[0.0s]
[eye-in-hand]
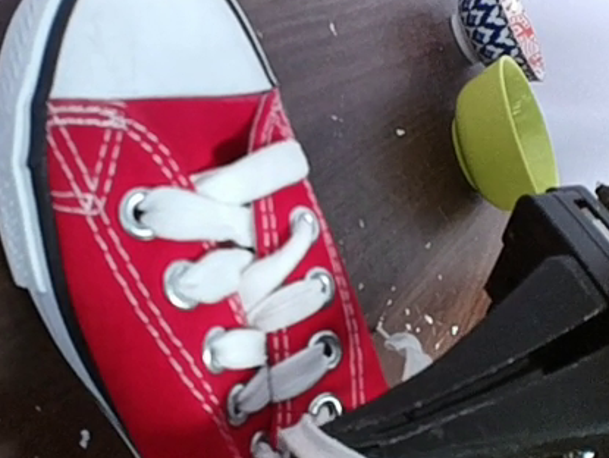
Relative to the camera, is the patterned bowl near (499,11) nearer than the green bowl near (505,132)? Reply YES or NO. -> NO
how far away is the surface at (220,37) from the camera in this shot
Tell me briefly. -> Estimated at 117 mm.
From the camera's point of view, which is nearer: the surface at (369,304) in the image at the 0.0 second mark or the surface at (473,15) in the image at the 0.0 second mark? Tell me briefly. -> The surface at (369,304) in the image at the 0.0 second mark sits closer.
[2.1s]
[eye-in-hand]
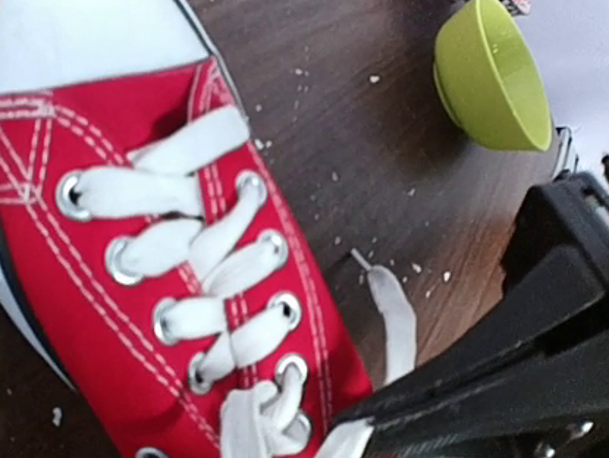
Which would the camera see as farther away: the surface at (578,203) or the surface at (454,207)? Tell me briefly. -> I think the surface at (454,207).
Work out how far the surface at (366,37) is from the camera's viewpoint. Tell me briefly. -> Maybe 267 mm.
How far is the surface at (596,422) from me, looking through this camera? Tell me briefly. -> It's 101 mm away.
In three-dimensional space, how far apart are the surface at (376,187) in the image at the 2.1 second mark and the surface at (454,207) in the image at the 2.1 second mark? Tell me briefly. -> approx 83 mm
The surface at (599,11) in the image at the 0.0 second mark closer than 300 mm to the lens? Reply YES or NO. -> NO
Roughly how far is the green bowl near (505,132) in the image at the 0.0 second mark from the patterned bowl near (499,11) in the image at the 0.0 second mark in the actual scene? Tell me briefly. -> roughly 127 mm
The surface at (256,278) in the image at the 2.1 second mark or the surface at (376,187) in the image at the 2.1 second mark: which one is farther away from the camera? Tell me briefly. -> The surface at (376,187) in the image at the 2.1 second mark is more distant.
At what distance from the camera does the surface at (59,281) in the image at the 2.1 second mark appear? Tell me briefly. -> Depth: 88 mm.
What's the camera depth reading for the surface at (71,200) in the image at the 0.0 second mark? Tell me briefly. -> I'd say 87 mm.
